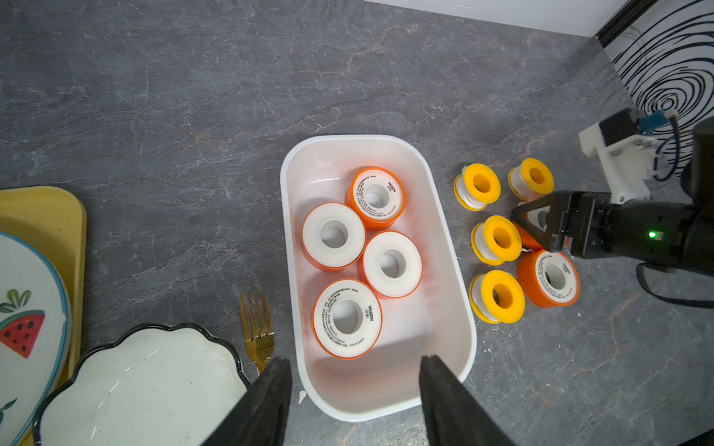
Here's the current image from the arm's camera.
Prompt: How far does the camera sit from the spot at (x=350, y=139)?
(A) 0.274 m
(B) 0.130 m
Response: (A)

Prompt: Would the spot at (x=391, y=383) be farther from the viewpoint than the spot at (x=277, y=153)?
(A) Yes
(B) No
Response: (B)

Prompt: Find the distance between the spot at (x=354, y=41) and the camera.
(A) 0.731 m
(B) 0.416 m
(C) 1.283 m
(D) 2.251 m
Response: (B)

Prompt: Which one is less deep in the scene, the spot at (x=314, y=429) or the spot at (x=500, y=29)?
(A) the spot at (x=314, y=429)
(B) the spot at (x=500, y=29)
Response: (A)

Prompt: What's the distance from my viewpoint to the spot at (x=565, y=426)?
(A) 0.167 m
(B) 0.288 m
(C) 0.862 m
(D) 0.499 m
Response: (B)

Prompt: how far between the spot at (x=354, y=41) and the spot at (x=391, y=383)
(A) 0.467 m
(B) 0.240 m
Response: (A)

